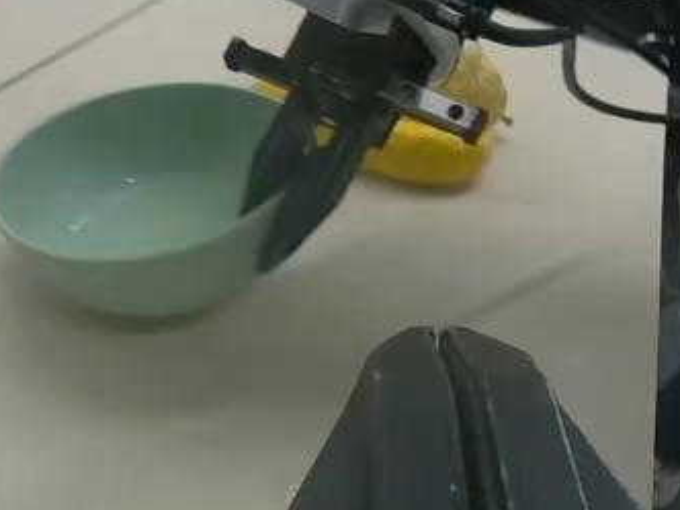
From where the picture was taken, the spot at pixel (595,320) is about 39.4 centimeters away.
Measured point to point, the spot at pixel (41,191) and the spot at pixel (433,72) are 17.2 centimeters apart.
From where the picture was taken, the spot at pixel (580,449) is about 6.8 centimeters away.
